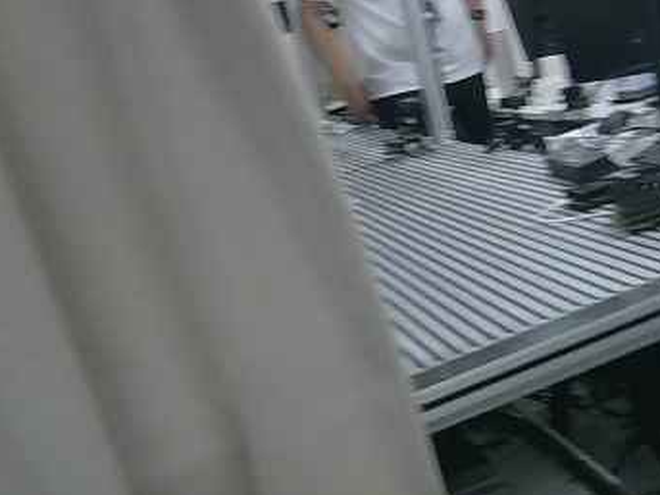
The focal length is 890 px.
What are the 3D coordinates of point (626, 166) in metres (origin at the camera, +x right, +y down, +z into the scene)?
(0.414, -0.113, 1.238)

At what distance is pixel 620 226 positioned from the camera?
1.082 meters

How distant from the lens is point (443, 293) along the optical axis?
3.483 ft

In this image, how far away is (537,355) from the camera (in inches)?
35.41

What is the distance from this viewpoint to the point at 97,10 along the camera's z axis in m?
0.455

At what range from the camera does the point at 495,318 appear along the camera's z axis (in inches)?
37.41

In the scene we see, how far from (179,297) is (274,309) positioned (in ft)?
0.173

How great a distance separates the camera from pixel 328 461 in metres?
0.514

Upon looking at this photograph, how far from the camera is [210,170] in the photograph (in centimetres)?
48.1

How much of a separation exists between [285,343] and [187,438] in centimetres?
7.5

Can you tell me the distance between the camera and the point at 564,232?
113.3cm

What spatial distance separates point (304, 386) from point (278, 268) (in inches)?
2.76

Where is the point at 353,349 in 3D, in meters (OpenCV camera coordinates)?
(0.013, 0.059, 0.516)

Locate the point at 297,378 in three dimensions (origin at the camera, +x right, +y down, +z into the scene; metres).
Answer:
(-0.019, 0.075, 0.509)

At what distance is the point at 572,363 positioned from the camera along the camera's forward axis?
90.9 cm
